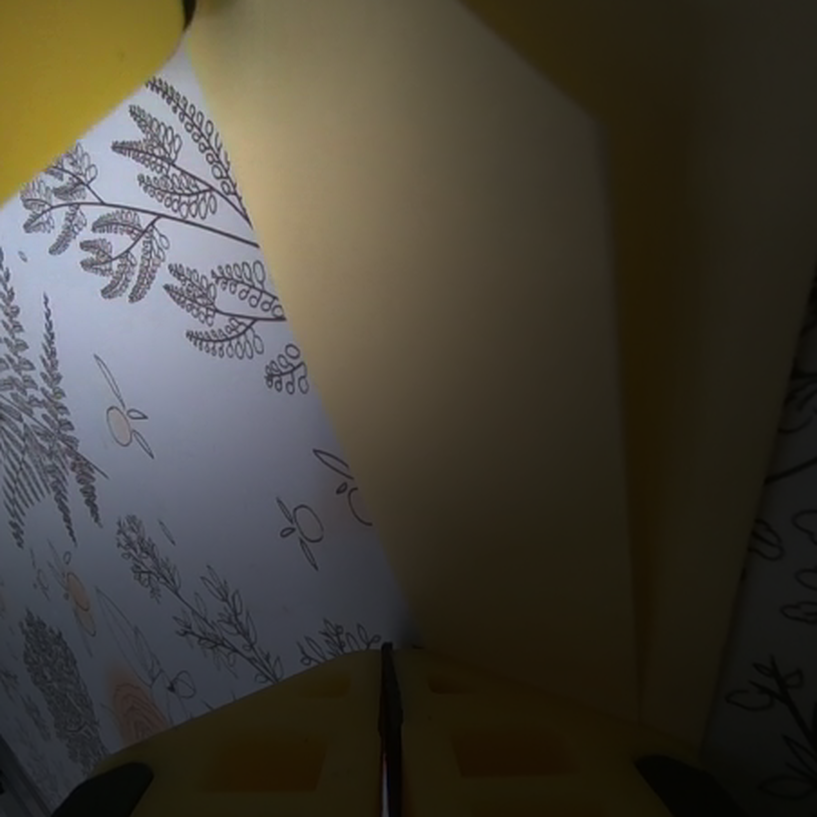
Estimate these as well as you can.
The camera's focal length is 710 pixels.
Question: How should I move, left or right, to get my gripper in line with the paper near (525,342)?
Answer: Right for the paper near (525,342).

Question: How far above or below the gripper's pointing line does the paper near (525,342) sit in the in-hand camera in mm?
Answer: Shift 51 millimeters up to line up.

